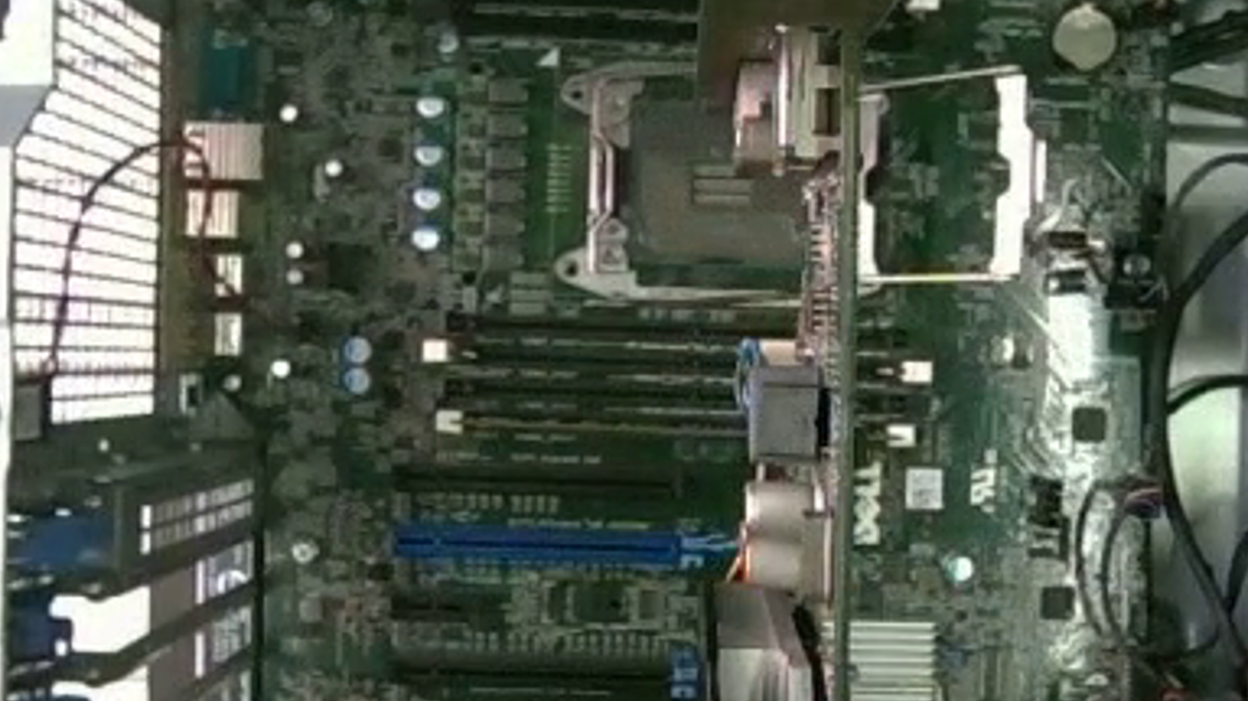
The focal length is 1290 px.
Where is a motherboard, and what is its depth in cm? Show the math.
Position in the image: (509, 275)
Edges: (244, 403), (1136, 381)
Size in the image = sqrt((1136 - 244)^2 + (403 - 381)^2) = 892 px
Physical size: about 28.5 cm
Distance = focal length * physical size / size in the image = 1290 * 28.5 / 892 = 41.2 cm
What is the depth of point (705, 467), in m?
0.409
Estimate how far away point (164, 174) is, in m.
0.369
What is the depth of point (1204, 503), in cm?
42.9
